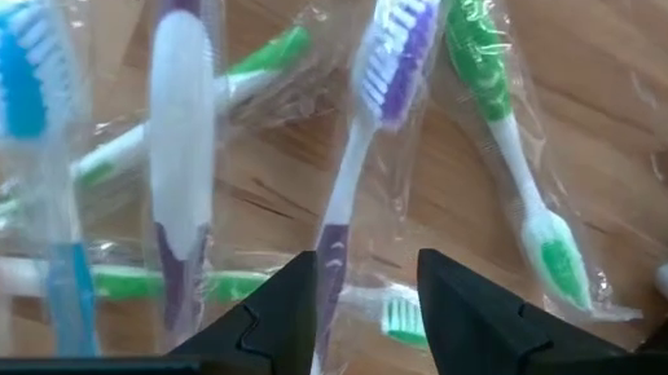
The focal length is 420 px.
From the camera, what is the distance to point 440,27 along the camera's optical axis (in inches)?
4.05

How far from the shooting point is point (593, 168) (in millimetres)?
124

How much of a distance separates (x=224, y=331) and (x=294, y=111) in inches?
2.61

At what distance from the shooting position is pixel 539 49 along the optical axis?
0.110m

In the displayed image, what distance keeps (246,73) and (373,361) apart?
108 mm

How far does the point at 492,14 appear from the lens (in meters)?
0.105

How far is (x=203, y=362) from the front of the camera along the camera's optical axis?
3.6cm

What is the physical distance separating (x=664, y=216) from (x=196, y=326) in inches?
5.98

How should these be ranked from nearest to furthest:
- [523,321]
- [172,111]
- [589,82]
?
[523,321], [172,111], [589,82]

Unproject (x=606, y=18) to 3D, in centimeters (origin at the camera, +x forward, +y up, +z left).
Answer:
(10.8, 4.3, -7.0)

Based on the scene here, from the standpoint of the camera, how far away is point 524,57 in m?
0.110

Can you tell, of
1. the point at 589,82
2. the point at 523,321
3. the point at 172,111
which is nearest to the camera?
the point at 523,321

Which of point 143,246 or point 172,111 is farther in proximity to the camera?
point 143,246

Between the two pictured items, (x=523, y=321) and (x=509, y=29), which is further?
(x=509, y=29)

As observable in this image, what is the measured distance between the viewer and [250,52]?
10.8 cm

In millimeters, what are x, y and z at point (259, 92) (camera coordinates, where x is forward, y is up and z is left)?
(110, 25, 19)

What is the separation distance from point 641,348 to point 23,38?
7.86 inches

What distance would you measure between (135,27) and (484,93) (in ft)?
0.295

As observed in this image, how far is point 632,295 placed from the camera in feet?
0.471

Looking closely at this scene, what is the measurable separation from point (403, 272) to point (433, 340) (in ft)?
0.124

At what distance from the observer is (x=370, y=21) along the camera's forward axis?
0.105 meters

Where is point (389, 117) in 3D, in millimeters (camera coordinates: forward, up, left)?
(94, 16, -12)
